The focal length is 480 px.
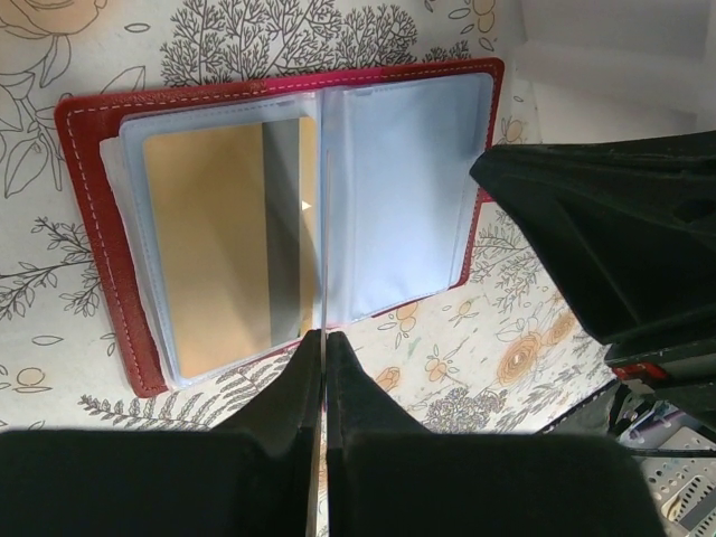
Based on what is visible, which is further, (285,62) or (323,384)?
(285,62)

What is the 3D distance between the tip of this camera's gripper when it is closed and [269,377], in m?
0.07

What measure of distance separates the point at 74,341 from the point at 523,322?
0.25 metres

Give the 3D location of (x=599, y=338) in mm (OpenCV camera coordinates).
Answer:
(84, 25, 172)

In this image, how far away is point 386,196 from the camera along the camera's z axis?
0.598 ft

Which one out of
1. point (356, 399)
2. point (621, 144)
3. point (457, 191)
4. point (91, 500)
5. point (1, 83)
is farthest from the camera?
point (457, 191)

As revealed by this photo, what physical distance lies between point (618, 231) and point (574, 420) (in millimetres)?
334

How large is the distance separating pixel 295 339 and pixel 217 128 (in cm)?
9.0

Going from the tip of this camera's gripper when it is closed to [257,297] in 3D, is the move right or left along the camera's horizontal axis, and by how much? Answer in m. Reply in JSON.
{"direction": "left", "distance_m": 0.026}

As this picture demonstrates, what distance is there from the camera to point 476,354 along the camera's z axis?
0.952 ft

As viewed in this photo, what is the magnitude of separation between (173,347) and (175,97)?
79mm

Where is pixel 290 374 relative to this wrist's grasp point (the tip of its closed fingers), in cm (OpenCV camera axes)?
(-0.4, 0.2, -4.9)

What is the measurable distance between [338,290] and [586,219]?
0.09m

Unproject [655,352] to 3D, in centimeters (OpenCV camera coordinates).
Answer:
(9.0, 2.6, 14.9)

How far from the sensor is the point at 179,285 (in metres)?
0.15

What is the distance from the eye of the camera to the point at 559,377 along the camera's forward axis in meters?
0.38

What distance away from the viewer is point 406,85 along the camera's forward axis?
16.6 cm

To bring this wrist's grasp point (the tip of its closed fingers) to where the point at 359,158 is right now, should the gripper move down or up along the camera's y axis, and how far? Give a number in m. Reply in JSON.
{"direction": "up", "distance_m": 0.059}

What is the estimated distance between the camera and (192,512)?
0.095 feet

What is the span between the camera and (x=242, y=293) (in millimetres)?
164

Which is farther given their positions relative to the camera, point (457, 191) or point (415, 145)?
point (457, 191)

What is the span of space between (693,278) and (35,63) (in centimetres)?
18.8

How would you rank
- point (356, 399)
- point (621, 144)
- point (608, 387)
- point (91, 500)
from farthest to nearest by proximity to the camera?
point (608, 387)
point (621, 144)
point (356, 399)
point (91, 500)

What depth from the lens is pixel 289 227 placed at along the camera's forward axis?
0.539 feet

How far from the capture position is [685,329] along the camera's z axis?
141mm

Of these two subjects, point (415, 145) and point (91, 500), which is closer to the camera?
point (91, 500)

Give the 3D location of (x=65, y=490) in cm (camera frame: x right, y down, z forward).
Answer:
(-1.9, 1.4, 2.9)
